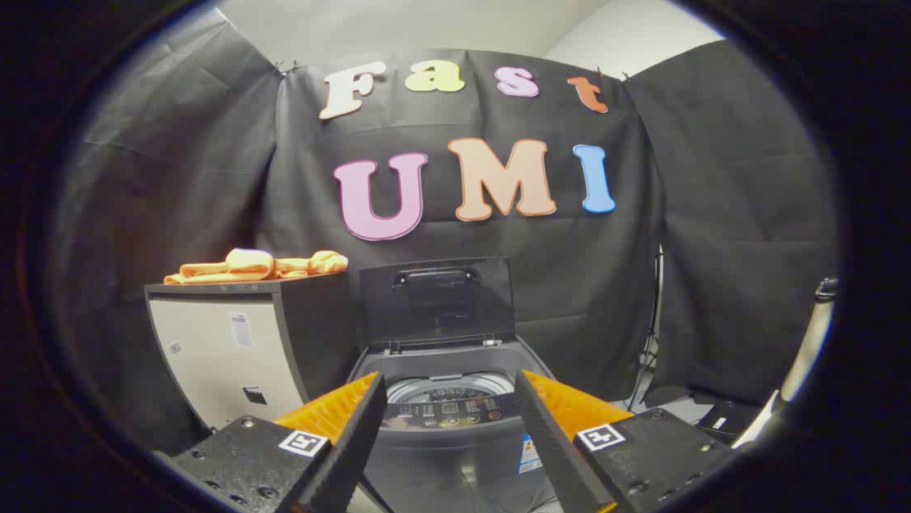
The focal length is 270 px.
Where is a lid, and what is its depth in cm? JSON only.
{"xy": [435, 301], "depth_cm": 62.9}
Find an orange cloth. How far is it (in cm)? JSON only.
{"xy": [249, 265], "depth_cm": 33.2}
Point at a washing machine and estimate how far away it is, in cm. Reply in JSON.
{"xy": [453, 347], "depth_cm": 62.0}
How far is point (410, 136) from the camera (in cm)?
71.8
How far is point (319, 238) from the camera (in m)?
0.723
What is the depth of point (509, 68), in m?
0.756
